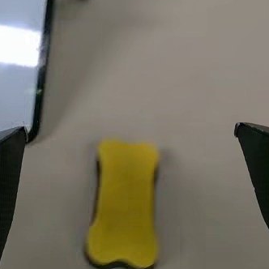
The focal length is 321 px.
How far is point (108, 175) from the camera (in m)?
0.180
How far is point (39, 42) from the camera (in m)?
0.206
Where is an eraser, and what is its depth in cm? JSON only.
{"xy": [125, 206], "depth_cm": 17.2}
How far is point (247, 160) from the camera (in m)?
0.097
